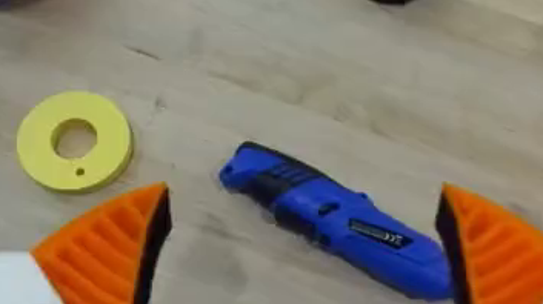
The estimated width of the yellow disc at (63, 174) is 0.090 meters.
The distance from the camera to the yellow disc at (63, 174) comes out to 0.448 meters.
